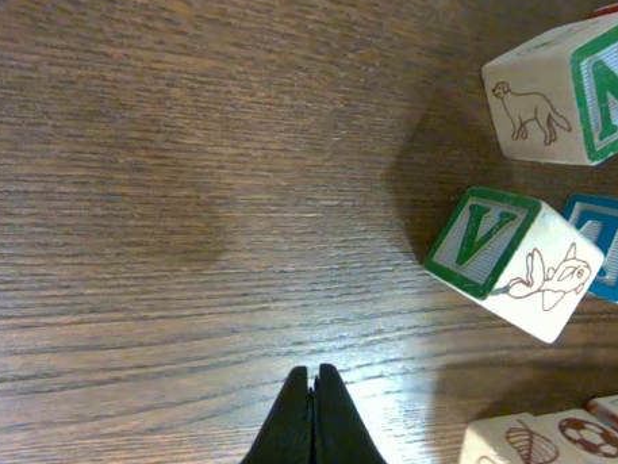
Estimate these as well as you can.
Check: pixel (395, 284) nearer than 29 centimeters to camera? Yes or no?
Yes
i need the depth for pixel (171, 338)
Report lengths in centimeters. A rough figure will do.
Around 12 centimeters
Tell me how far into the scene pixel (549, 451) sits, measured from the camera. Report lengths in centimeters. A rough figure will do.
Around 15 centimeters
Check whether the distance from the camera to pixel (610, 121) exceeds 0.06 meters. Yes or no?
Yes
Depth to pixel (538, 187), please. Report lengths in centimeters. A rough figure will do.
Around 14 centimeters
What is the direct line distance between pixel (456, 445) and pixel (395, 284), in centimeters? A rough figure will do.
Around 7 centimeters
